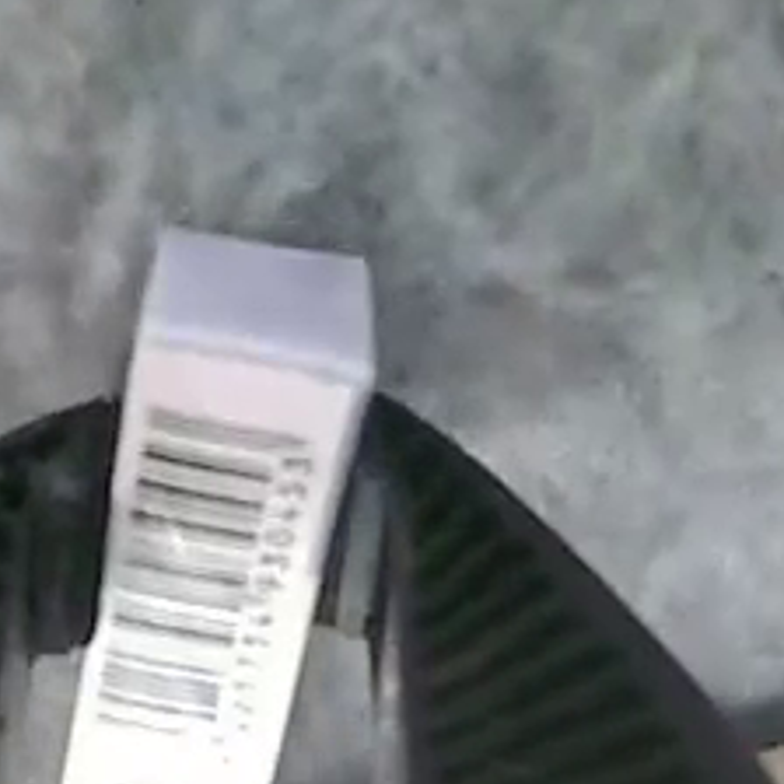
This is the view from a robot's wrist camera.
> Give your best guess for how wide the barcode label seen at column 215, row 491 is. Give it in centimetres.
~1.2 centimetres
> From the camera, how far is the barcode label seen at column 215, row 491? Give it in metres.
~0.115 metres
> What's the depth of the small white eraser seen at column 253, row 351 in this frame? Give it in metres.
~0.109 metres
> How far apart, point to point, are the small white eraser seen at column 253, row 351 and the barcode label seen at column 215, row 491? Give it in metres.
~0.013 metres
